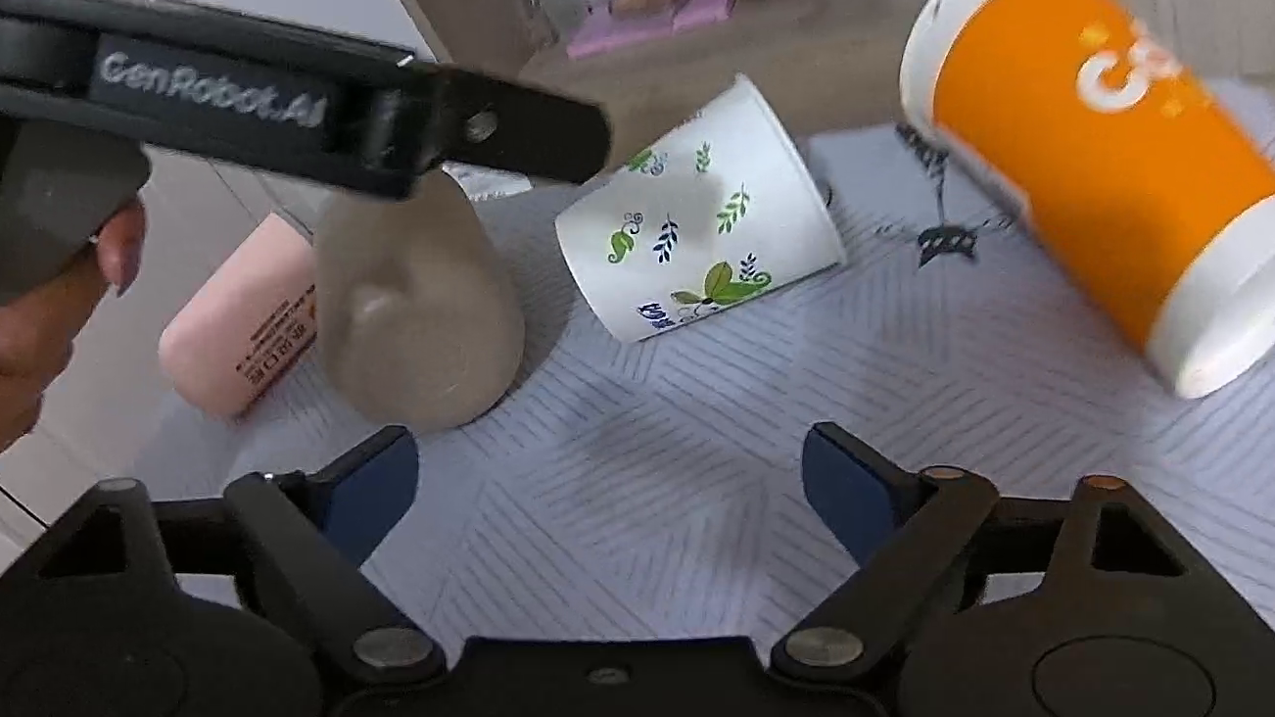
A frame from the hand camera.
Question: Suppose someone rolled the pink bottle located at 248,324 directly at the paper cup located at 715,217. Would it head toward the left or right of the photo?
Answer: right

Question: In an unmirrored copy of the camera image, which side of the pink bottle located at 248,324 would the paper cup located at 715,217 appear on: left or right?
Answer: right

